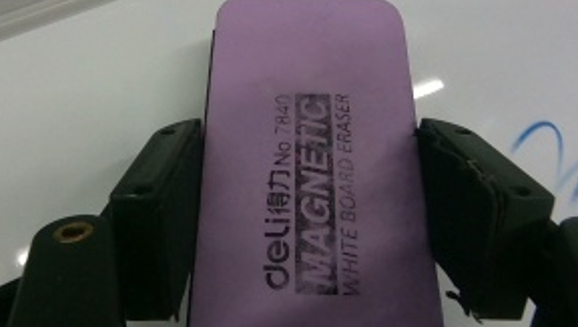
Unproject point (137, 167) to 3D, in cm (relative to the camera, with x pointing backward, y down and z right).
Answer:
(-7.6, 0.1, -2.7)

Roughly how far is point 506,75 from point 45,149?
145 millimetres

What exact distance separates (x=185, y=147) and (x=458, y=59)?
102 mm

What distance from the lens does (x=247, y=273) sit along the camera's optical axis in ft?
0.259

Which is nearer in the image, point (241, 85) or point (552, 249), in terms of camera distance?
point (552, 249)

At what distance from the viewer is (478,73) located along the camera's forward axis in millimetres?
141

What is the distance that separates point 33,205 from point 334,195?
0.087 meters

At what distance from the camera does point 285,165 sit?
0.086 meters

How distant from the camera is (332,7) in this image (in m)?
0.101

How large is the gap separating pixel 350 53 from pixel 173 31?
0.236 feet

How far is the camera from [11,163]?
123mm

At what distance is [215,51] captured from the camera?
96mm

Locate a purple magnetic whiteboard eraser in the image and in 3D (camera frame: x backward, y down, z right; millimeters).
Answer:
(310, 189), at (-85, 5, 4)

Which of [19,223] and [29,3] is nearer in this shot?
[19,223]

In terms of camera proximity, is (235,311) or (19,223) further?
(19,223)

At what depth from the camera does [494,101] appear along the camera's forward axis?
0.137 meters

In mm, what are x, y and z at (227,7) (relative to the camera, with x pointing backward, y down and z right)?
(-100, -37, -15)

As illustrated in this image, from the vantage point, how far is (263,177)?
0.085 metres
